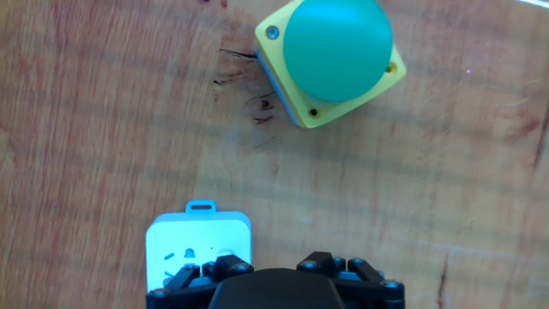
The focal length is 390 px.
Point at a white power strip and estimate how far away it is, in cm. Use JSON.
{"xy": [193, 236], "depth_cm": 27.6}
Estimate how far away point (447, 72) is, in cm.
30.8
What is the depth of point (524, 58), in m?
0.313
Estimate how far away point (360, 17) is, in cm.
20.9
